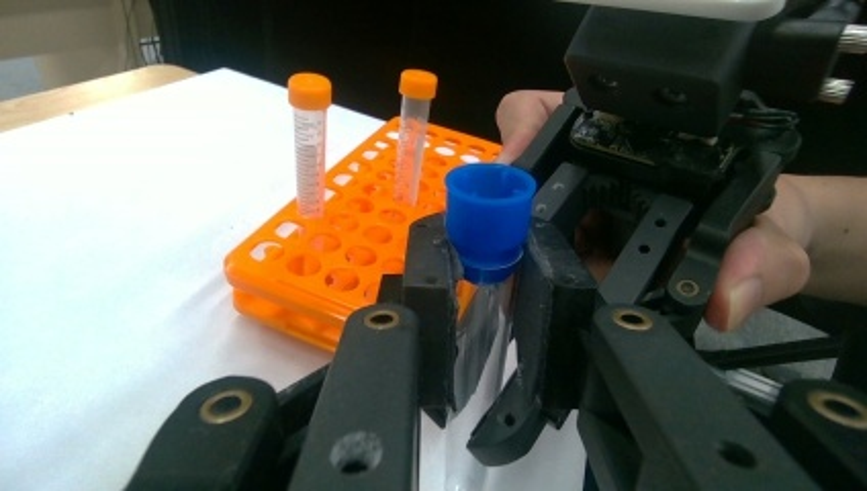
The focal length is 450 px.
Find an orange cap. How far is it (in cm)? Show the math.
Position in the image: (307, 86)
Opposite edges: (289, 91), (330, 91)
Span in the image = 330 - 289 = 41 px
True span ≈ 2.0 cm
Distance from the camera = focal length * true span / span in the image = 450 * 2.0 / 41 = 22.0 cm
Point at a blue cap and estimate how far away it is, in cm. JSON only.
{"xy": [477, 211], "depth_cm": 8.7}
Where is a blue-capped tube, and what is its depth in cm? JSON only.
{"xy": [479, 179], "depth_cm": 9.9}
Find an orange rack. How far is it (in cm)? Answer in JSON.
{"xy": [305, 269], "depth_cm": 24.2}
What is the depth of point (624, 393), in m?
0.061
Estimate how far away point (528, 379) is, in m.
0.086
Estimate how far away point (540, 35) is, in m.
0.931
